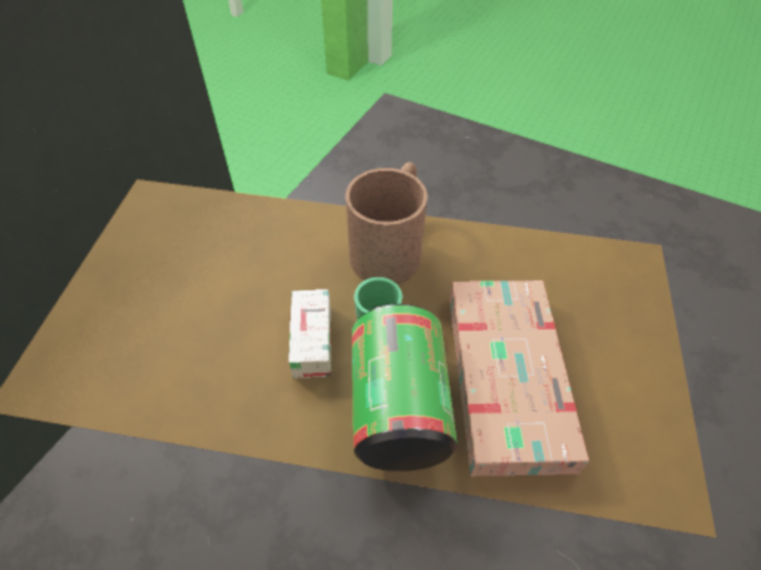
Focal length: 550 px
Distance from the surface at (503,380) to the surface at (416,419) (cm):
10.2
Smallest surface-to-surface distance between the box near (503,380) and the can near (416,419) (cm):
1.5
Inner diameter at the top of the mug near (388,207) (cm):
6.6
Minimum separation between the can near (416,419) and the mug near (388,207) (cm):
7.1
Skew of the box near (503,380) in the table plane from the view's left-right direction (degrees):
89
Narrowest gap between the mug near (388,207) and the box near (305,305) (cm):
4.4
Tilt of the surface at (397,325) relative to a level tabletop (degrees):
2
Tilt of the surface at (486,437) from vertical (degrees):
90
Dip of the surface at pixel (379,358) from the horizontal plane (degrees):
26
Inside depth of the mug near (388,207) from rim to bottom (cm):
8.2
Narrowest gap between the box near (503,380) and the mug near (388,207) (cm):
4.4
